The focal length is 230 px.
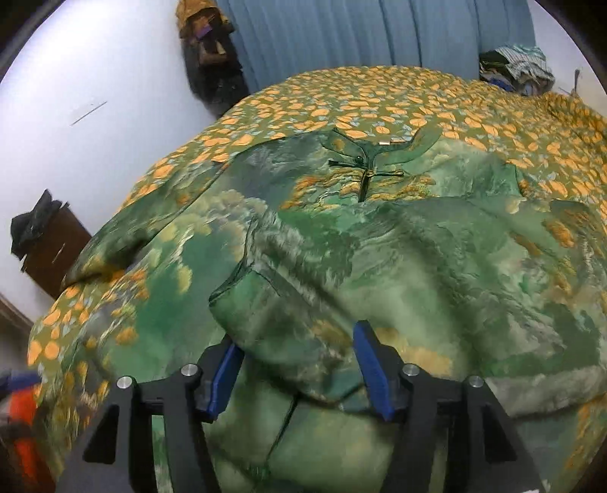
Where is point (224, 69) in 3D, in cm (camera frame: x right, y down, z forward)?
(-67.2, -173.3, 147.9)

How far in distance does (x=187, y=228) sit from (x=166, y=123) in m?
2.03

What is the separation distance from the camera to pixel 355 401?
100mm

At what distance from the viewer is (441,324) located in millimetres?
106

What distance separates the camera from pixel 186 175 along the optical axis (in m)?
0.31

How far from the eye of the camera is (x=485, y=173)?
0.611ft

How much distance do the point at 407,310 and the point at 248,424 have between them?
10.7 cm

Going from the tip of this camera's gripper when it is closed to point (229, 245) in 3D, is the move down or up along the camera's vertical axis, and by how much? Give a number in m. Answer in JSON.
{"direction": "up", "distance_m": 0.052}

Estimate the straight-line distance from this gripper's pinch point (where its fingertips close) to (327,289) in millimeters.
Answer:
26

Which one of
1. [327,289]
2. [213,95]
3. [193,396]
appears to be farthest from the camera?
[213,95]

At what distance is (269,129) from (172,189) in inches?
10.51

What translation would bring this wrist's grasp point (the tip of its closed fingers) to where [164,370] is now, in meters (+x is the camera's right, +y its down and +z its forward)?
(-0.095, 0.039, 0.001)

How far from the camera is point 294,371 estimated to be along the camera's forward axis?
103mm

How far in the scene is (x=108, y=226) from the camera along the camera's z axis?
321mm

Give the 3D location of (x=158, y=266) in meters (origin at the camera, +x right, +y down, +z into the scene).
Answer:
(-0.147, 0.004, 0.213)

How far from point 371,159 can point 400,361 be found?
0.785 feet

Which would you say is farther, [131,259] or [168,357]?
[131,259]

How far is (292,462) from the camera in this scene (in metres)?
0.09

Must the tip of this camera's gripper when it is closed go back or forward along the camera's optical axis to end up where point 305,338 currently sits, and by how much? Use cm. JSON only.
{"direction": "back", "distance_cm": 2.2}

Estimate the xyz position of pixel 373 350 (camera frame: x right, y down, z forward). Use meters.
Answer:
(0.030, 0.035, 0.086)

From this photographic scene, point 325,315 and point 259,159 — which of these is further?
point 259,159

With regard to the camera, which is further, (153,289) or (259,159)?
(259,159)

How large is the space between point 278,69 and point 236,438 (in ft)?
8.46

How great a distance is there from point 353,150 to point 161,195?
0.28 meters

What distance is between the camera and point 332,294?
12.9 centimetres

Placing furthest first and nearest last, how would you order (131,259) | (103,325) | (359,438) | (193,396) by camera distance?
(131,259) > (103,325) > (359,438) > (193,396)

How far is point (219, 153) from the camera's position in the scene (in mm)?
430
